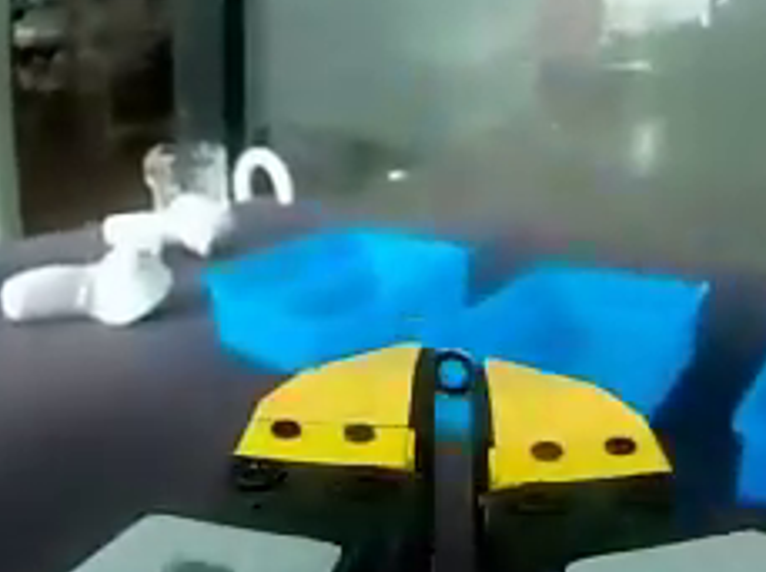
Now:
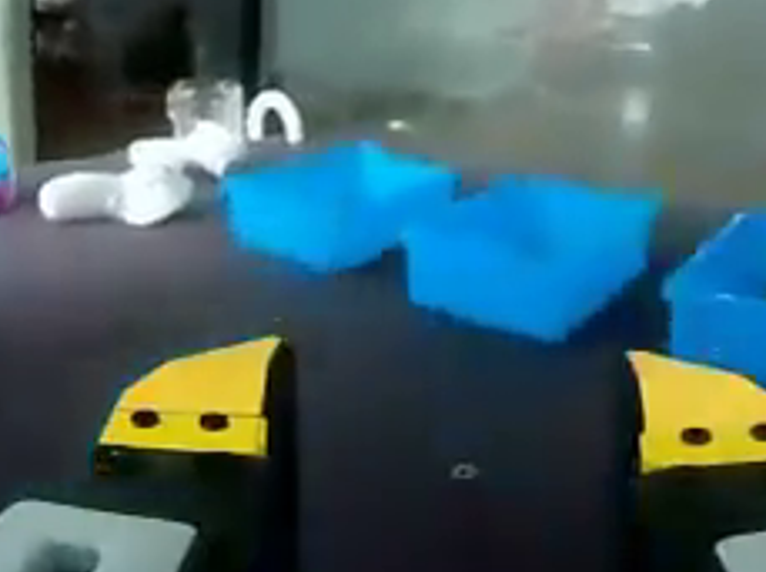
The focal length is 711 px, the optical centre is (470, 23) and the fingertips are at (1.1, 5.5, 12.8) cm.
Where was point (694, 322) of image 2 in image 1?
out of view
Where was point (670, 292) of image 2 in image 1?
[741, 424]
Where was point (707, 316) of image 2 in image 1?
out of view
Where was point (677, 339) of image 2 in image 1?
[742, 468]
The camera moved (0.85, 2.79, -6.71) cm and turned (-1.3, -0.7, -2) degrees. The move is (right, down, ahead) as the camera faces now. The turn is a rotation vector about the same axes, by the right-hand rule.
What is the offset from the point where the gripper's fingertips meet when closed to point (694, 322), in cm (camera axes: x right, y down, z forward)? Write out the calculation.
Same point in image 1: out of view, so can't triangulate
Depth ≈ 32.4 cm
Right of the camera ≈ 11.3 cm
Down from the camera ≈ 15.2 cm
From the fingertips = (right, down, depth) - fingertips = (11.3, 15.2, 32.4) - (1.1, 5.5, 12.8) = (10.2, 9.7, 19.6) cm
If I closed now, would that point be between the fingertips? no
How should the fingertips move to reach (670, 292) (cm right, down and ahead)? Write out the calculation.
Same point in image 1: (741, 424)
Lens distortion: too large to triangulate
Depth ≈ 33.3 cm
Right of the camera ≈ 10.2 cm
Down from the camera ≈ 13.7 cm
From the fingertips = (right, down, depth) - fingertips = (10.2, 13.7, 33.3) - (1.1, 5.5, 12.8) = (9.1, 8.2, 20.5) cm
If I closed now, would that point be between the fingertips? no
